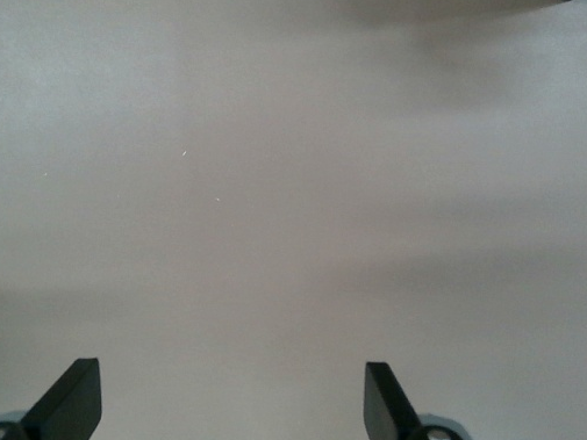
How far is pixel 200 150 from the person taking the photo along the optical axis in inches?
20.90

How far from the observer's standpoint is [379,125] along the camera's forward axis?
537mm

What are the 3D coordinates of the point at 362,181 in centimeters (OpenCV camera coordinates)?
(8.2, -4.7, 55.0)

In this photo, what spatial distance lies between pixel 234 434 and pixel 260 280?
0.23m

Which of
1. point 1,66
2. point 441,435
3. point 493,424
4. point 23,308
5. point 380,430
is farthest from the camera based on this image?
point 493,424

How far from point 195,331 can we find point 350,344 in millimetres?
202

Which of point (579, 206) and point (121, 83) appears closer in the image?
point (121, 83)

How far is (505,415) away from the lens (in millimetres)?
632

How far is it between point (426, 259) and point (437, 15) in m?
0.29

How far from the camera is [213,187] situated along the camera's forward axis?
541mm

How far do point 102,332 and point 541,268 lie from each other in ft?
1.87

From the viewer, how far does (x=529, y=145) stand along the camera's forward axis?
0.55 metres

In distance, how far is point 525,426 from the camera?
0.64 meters

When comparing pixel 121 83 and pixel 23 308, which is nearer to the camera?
pixel 121 83

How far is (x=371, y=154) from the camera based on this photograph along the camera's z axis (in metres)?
0.54

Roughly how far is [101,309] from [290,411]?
0.29 m

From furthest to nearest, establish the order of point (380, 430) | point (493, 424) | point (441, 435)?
point (493, 424), point (380, 430), point (441, 435)

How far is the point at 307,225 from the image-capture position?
0.56 m

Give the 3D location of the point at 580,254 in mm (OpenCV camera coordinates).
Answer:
(361, 44, 586)

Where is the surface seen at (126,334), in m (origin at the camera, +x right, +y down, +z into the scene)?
(-0.219, 0.151, 0.578)

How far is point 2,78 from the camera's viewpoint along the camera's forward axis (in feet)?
1.64

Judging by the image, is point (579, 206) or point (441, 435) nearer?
point (441, 435)

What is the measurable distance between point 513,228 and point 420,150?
6.13 inches
